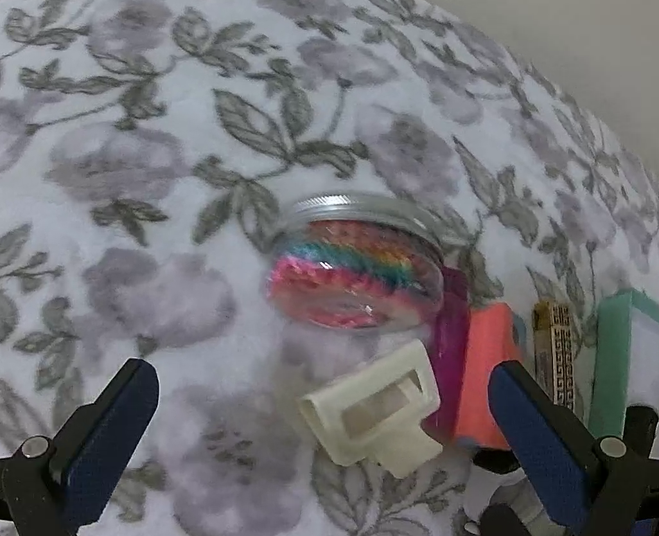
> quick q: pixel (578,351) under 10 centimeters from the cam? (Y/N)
N.
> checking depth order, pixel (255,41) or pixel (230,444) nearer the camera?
Pixel (230,444).
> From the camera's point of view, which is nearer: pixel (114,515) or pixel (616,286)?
Pixel (114,515).
